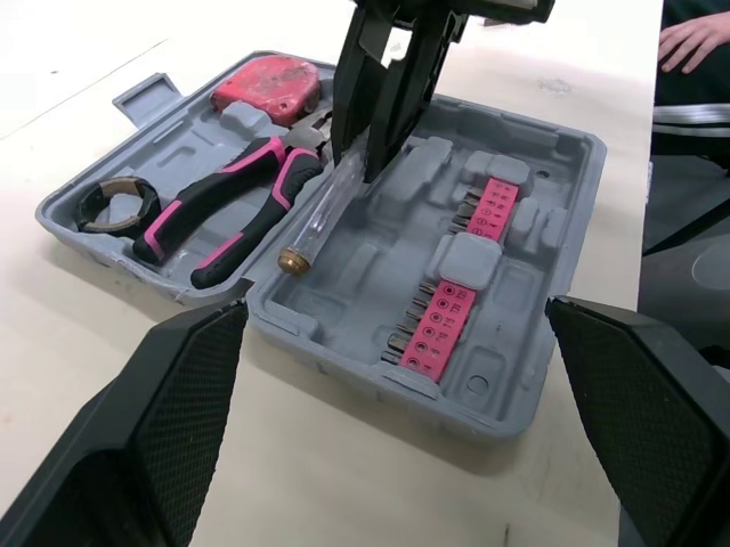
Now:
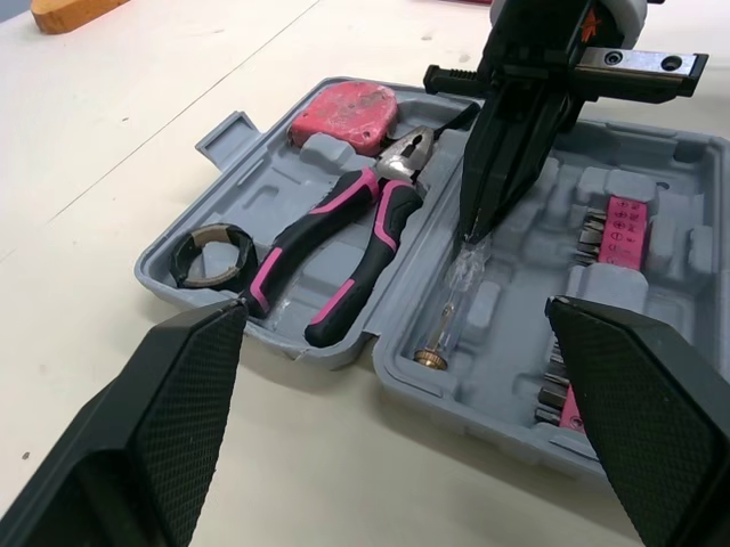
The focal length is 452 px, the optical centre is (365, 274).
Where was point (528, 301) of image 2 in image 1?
[402, 264]
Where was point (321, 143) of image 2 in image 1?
[239, 110]
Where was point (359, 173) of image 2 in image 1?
[268, 140]
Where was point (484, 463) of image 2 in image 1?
[335, 397]
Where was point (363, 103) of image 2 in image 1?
[285, 76]
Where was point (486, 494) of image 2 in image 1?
[331, 421]
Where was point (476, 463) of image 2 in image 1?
[328, 396]
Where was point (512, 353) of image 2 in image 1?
[377, 307]
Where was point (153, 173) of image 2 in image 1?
[75, 127]
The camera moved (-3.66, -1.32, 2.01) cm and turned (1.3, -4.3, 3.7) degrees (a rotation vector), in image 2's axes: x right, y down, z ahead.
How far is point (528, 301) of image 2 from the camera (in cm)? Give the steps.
In image 1: (402, 264)
Lens distortion: small
Without the rotation = (402, 264) rotated by (-1.3, 4.3, -3.7) degrees = (436, 271)
Parallax in x = 436 - 528 = -92 px
Pixels from centre = 436 - 365 = 71 px
Depth = (focal length × move right - pixels from centre × move ahead) / parallax = (452 × (-3.66) - 71 × 2.01) / (-92) = (-1654.32 - 142.71) / (-92) = -1797.03 / (-92) = 19.5 cm
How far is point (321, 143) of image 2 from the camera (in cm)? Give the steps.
In image 1: (239, 110)
Lens distortion: small
Without the rotation = (239, 110) rotated by (-1.3, 4.3, -3.7) degrees = (266, 132)
Parallax in x = 266 - 321 = -55 px
Pixels from centre = 266 - 365 = -99 px
Depth = (focal length × move right - pixels from centre × move ahead) / parallax = (452 × (-3.66) - (-99) × 2.01) / (-55) = (-1654.32 - (-198.99)) / (-55) = -1455.33 / (-55) = 26.5 cm
